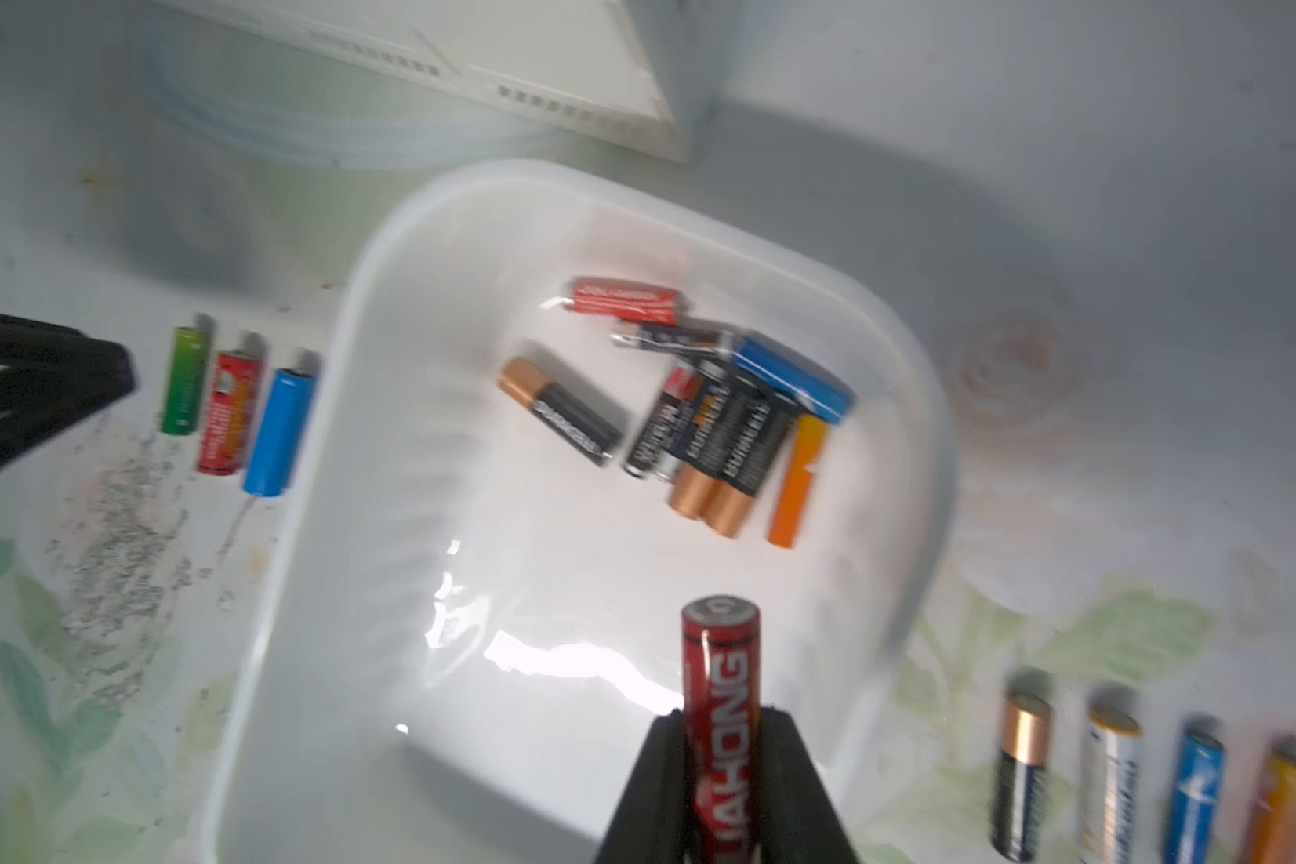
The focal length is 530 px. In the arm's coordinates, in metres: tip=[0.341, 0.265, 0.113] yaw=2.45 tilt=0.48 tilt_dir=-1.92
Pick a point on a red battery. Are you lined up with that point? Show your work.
Red battery: at (719, 662)
Going straight down, the gripper lands at: (708, 729)
Offset right in the picture ~ 0.004 m
Offset up in the picture ~ 0.016 m
Picture right, in the arm's axes = (cos(yaw), sin(yaw)) = (cos(2.45), sin(2.45)) = (-0.770, 0.638)
Picture up, in the arm's axes = (-sin(yaw), cos(yaw)) = (-0.638, -0.770)
Move = offset right * picture right + offset up * picture up = 0.004 * (-0.770, 0.638) + 0.016 * (-0.638, -0.770) = (-0.013, -0.010) m
Target = tip + move = (0.341, 0.265) + (-0.013, -0.010) = (0.328, 0.255) m
Distance to move = sqrt((-0.013)**2 + (-0.010)**2) = 0.016 m
Lined up (within 0.02 m)? 0.016 < 0.02, so yes
